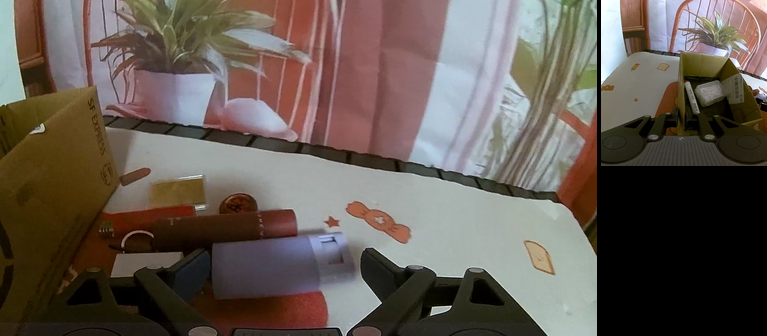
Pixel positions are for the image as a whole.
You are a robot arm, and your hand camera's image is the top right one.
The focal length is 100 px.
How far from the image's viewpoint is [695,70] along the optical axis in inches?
11.14

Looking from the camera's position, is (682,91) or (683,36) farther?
(683,36)

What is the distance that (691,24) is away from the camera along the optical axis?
1.161 feet

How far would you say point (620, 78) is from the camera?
0.949ft

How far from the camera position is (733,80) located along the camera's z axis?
8.94 inches

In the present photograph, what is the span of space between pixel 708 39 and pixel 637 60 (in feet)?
1.08

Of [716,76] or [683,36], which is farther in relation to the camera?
[683,36]

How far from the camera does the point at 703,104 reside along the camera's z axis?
8.76 inches

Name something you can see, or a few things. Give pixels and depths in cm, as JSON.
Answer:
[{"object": "white barcode label", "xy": [735, 88], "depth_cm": 21.5}]

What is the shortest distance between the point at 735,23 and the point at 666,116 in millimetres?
422

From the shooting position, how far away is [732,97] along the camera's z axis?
0.23 m

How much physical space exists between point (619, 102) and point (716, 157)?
277 millimetres

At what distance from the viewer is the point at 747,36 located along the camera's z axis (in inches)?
12.44

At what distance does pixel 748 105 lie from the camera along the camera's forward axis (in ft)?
0.54

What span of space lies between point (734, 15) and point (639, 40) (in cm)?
48.7

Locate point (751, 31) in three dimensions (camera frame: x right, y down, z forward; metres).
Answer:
(0.298, -0.228, 0.291)

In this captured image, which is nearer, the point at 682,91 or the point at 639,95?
the point at 682,91

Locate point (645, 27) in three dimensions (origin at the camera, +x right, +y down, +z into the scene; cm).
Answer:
(-18.8, -27.9, 38.9)
